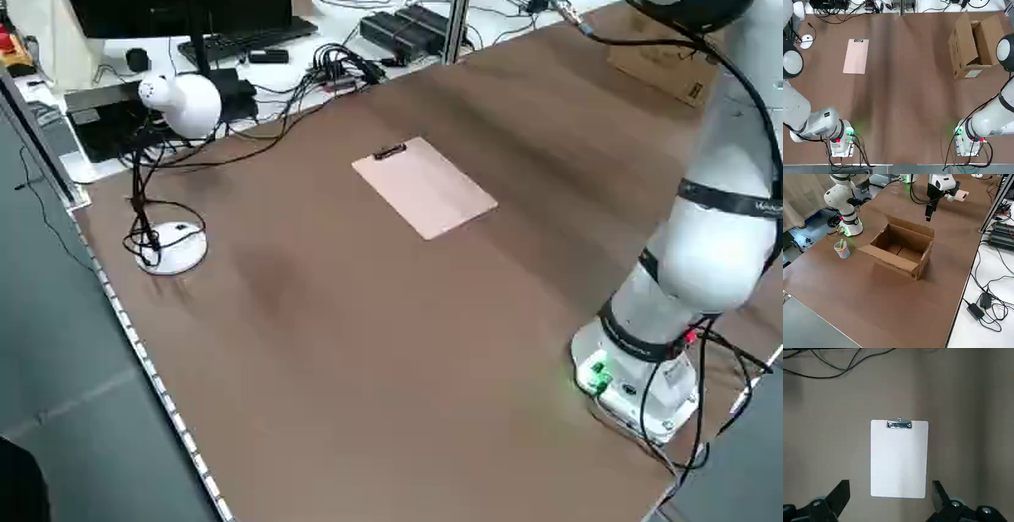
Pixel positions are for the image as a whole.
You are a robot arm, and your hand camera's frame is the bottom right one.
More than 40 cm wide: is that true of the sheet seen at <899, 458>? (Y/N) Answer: N.
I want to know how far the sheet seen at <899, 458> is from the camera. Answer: Somewhere near 55.7 cm.
